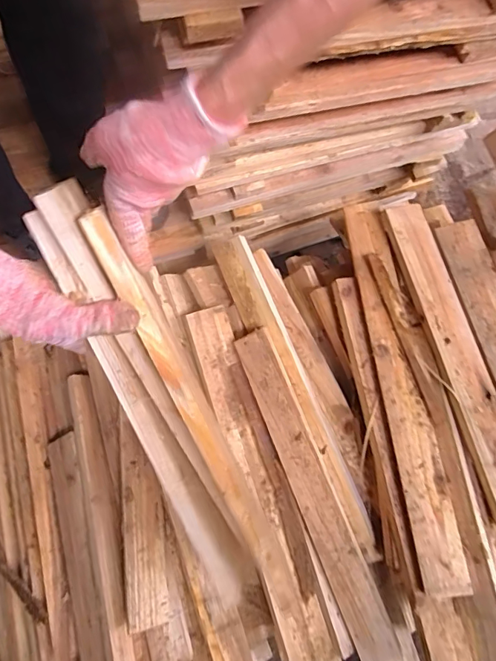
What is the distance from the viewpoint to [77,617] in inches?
26.53

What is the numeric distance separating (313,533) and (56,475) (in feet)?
1.280

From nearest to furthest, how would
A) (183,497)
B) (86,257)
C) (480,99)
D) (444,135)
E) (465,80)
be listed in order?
(86,257) → (183,497) → (465,80) → (480,99) → (444,135)

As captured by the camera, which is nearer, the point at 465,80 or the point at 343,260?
the point at 465,80

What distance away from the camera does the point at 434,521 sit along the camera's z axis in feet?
1.859

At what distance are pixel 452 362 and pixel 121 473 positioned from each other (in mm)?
477

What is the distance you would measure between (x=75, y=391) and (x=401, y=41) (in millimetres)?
652

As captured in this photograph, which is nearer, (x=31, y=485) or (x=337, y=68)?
(x=337, y=68)

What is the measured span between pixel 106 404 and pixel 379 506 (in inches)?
16.46

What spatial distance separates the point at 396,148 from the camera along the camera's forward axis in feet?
2.392

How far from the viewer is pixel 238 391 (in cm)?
66.5

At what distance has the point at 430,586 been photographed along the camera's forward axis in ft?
1.836

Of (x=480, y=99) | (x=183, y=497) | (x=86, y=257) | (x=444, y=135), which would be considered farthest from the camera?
(x=444, y=135)

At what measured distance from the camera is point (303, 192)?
797 millimetres

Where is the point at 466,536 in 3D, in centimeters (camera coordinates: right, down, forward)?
(26.0, 24.1, 56.5)

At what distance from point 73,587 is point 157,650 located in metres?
0.144

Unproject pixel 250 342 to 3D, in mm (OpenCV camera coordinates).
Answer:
(4, 13, 661)

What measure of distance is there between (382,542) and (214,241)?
0.571 m

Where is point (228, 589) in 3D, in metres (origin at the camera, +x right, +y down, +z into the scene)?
(-0.023, 0.293, 0.555)

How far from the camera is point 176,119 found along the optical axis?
29.8cm

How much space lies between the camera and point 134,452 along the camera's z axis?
2.212ft

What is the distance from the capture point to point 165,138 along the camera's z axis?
307mm

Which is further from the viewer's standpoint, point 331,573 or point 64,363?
point 64,363
